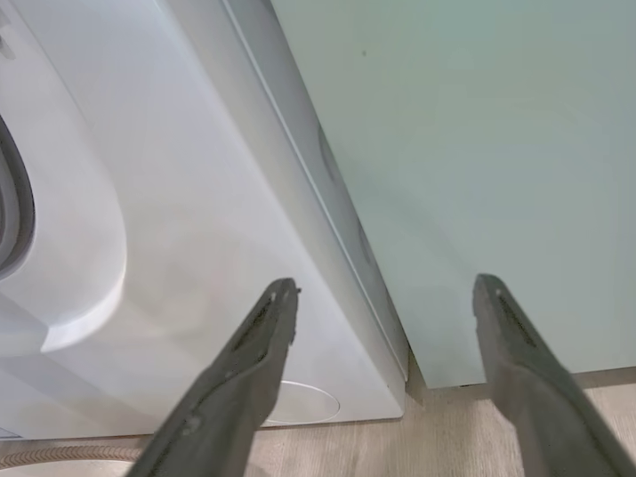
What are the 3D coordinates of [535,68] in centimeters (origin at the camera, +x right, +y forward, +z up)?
(9.5, 17.8, 7.5)

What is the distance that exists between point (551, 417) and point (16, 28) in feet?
0.863

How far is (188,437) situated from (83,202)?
270mm

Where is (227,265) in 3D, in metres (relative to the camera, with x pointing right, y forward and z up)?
(-0.059, 0.298, -0.018)

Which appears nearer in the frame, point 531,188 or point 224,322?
point 531,188

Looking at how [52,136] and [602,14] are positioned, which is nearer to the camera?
[602,14]

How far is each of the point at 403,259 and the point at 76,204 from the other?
21.4 cm

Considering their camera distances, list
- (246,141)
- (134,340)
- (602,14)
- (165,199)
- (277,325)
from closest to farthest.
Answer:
(277,325) < (602,14) < (246,141) < (165,199) < (134,340)

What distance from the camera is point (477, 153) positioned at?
8.41 inches

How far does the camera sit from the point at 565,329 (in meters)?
0.320

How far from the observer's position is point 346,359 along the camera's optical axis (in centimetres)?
37.7

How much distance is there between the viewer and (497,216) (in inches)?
9.56

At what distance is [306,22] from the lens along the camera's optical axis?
0.585 feet

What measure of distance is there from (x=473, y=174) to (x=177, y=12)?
15.8 centimetres

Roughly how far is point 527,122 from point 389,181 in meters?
0.077

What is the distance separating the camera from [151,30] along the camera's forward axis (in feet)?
0.611

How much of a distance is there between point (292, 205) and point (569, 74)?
0.159 meters

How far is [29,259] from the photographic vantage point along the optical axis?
0.358 meters

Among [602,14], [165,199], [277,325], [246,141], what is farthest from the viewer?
[165,199]

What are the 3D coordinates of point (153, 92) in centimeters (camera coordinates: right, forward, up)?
(-7.5, 20.8, 6.7)

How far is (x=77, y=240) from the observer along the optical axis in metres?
0.331

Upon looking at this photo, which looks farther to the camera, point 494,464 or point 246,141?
point 494,464

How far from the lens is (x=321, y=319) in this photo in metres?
0.335
